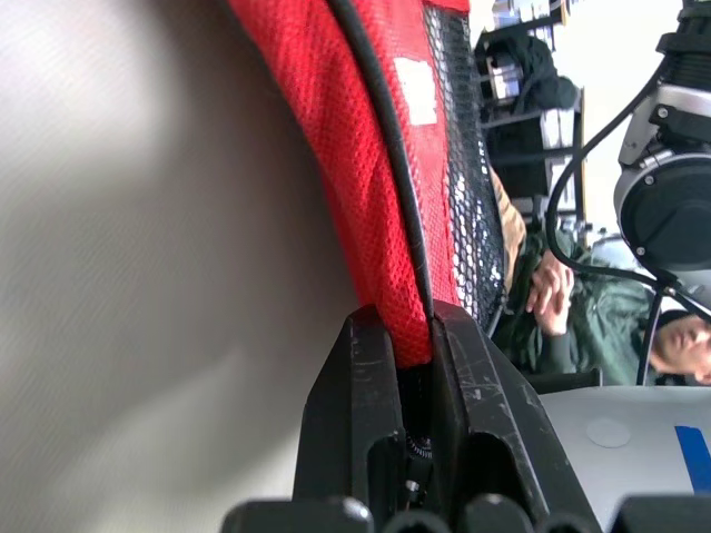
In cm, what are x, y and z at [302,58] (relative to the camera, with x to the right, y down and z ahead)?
(-0.8, -3.2, 6.8)

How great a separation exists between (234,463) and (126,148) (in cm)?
8.7

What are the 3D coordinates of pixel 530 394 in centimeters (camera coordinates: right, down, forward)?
(2.7, 2.0, 6.7)

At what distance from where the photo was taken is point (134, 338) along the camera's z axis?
93mm

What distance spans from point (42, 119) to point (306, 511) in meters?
0.077

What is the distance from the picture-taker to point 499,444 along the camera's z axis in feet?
0.198

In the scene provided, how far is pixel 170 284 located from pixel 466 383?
0.069m

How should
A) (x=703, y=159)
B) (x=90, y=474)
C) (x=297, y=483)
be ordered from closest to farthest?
(x=297, y=483) → (x=90, y=474) → (x=703, y=159)

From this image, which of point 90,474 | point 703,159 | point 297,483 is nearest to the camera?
point 297,483

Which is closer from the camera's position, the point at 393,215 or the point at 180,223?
the point at 393,215

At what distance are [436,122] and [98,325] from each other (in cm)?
9.6

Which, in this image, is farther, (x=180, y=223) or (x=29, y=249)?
(x=180, y=223)

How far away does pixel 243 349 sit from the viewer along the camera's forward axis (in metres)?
0.121

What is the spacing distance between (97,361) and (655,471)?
0.241m

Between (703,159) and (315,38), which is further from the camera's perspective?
(703,159)

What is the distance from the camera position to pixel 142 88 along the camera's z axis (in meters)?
0.091

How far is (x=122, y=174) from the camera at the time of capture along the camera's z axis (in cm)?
8.9

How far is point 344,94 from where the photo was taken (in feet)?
0.222

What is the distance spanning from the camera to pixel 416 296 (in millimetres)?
75

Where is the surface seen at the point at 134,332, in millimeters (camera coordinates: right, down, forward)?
(-47, 14, 93)

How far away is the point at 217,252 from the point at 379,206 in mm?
55

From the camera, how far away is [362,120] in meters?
0.068

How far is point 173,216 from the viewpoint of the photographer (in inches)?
3.88
